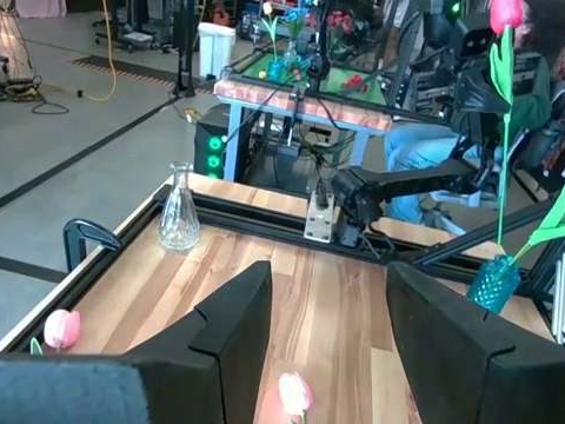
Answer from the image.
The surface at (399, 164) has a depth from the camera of 201cm.
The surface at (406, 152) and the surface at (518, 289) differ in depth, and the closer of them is the surface at (518, 289).
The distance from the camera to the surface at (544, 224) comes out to 46cm.
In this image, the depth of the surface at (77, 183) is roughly 241cm.
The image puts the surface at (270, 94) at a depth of 169cm.
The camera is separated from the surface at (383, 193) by 66cm.
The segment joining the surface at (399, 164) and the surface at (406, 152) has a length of 8cm.
